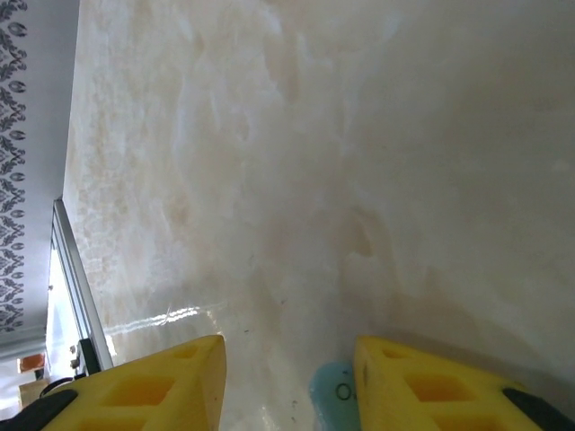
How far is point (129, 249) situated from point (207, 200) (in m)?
0.120

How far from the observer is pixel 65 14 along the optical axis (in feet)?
1.189

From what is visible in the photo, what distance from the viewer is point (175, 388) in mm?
65

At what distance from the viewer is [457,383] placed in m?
0.068

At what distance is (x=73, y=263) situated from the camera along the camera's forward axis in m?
0.422

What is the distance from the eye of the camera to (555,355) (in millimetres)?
67

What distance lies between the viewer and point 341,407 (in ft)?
0.319

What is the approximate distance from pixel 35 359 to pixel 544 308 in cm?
79.2

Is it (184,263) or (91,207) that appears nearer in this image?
(184,263)

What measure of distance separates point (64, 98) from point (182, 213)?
33.6 centimetres

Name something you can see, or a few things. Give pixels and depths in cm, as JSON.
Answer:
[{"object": "pale blue earbud", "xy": [334, 395], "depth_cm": 9.9}]

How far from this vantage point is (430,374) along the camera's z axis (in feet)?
0.230

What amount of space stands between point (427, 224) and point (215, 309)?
111mm

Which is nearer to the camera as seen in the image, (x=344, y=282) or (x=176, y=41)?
(x=344, y=282)

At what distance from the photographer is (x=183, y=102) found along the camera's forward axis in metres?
0.176

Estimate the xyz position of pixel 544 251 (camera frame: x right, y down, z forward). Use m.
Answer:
(0.049, 0.006, 0.067)

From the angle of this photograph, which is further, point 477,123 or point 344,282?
point 344,282

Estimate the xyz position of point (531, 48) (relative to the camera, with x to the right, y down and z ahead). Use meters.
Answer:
(0.047, -0.033, 0.067)
